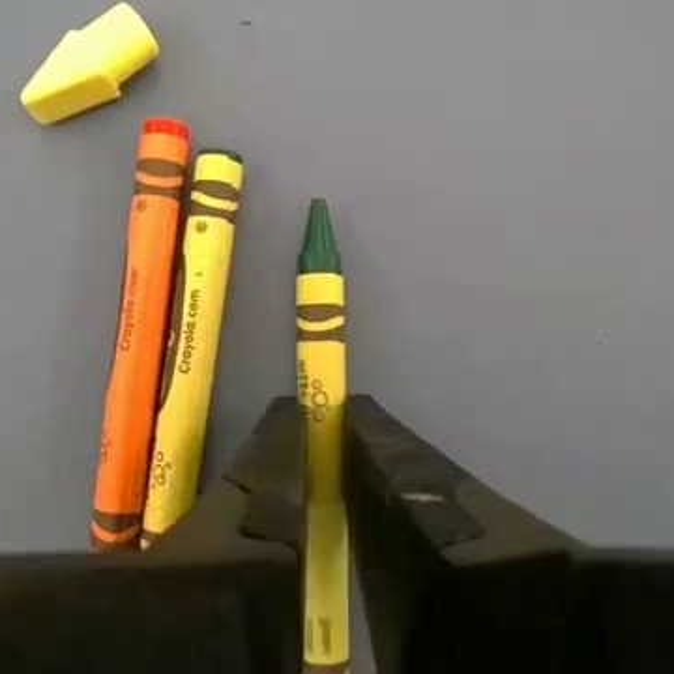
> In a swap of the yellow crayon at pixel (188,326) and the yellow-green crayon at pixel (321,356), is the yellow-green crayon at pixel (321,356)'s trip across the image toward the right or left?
left
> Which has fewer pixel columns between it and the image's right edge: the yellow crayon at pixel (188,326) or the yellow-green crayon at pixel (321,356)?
the yellow-green crayon
